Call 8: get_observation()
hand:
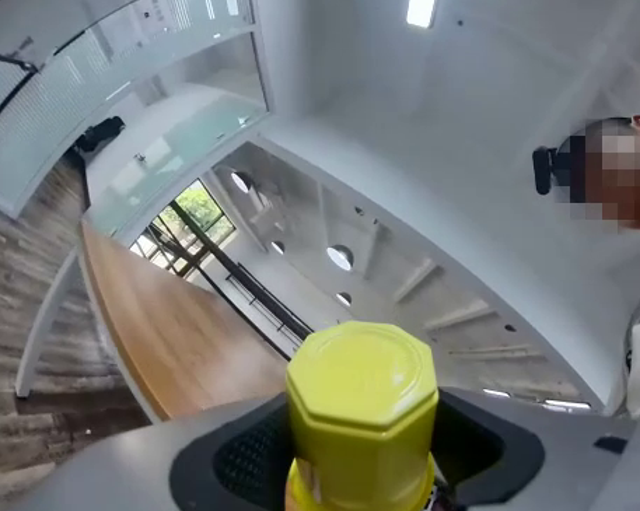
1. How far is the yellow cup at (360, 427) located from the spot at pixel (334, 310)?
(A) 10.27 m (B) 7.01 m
B
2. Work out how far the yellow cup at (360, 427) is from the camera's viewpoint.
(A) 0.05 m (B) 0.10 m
A
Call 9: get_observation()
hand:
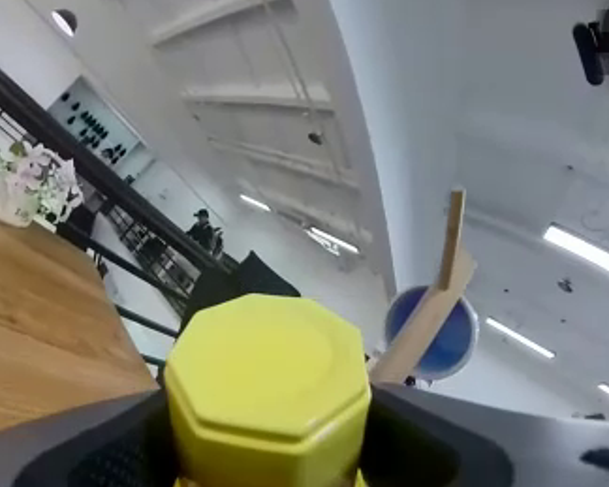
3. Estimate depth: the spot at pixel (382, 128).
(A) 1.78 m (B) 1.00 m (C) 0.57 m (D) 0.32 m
A
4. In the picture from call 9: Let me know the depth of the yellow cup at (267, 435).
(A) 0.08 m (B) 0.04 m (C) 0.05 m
C
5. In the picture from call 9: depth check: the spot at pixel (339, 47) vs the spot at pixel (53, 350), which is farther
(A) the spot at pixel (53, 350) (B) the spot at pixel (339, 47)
B
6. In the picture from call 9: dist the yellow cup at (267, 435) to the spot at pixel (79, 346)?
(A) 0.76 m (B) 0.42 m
B
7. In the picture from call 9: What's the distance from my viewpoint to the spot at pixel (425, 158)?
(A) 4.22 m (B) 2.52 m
B
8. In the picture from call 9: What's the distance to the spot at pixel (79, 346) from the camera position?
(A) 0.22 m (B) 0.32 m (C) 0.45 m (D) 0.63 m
B
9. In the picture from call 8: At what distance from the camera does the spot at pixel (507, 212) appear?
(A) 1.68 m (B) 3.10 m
A
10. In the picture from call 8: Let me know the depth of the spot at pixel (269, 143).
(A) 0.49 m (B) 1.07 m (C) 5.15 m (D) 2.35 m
D
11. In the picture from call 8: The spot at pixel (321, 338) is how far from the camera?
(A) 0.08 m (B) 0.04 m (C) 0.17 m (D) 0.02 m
A
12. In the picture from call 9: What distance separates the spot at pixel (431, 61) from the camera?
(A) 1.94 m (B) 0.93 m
A
